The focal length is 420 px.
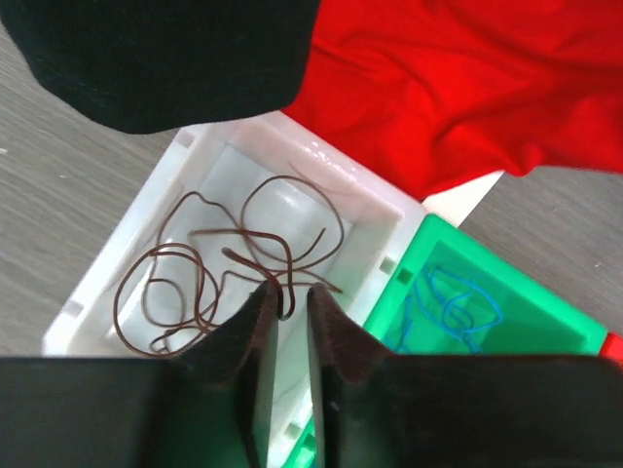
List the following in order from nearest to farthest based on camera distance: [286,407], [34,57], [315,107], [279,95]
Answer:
[34,57], [279,95], [286,407], [315,107]

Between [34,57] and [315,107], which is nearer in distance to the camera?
[34,57]

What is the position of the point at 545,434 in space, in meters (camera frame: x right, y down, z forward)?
(0.017, 0.015, 0.031)

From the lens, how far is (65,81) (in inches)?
3.98

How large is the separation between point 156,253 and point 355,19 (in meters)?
0.197

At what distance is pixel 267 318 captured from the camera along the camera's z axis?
0.107m

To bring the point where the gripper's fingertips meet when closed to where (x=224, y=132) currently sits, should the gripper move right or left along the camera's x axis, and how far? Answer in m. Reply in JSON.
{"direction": "left", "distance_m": 0.038}

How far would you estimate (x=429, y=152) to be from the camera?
28.0 centimetres

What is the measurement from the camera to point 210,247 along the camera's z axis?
0.855 feet

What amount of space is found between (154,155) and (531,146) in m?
0.227

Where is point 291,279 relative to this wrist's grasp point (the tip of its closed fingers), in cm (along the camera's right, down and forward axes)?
(-0.5, 0.9, 11.8)

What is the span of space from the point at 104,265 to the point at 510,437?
0.182 meters

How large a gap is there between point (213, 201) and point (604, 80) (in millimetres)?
232

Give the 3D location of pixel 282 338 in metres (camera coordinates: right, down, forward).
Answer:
(-0.018, 0.067, 0.268)

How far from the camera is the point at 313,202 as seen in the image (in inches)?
10.67

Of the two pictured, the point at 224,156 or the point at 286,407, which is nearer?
the point at 286,407

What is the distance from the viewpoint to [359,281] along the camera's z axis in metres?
0.209

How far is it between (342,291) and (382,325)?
32 millimetres

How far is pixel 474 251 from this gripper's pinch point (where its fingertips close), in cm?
11.0

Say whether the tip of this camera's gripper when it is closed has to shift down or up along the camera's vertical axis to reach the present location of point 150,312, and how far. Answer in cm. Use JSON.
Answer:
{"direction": "down", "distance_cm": 2.8}

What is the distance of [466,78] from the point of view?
0.275 m

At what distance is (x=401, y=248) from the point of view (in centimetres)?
20.5

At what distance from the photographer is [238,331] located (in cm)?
9.6

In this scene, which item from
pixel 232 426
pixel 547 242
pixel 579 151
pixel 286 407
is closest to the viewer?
pixel 232 426

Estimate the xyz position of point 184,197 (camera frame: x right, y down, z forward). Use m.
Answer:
(-0.070, -0.020, 0.231)

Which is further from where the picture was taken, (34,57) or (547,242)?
(547,242)

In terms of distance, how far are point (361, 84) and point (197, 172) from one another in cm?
12.5
